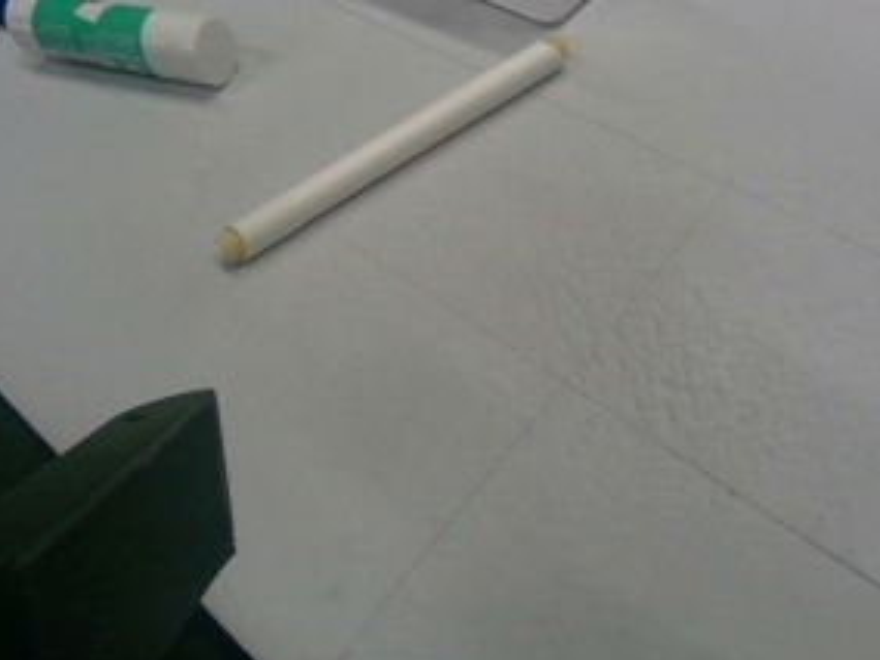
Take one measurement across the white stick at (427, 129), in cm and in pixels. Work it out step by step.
Physical size ≈ 14.7 cm
Opposite edges: (224, 251), (565, 47)
Apparent size = √((565 − 224)² + (251 − 47)²) = 397 px
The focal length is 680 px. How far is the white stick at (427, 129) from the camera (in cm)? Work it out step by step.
Depth = focal length × physical size ÷ apparent size = 680 × 14.7 ÷ 397 = 25.2 cm
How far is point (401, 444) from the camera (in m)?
0.194
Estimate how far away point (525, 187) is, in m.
0.234
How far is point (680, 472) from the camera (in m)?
0.182
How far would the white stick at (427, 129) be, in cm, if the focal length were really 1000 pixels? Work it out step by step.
Depth = focal length × physical size ÷ apparent size = 1000 × 14.7 ÷ 397 = 37.0 cm
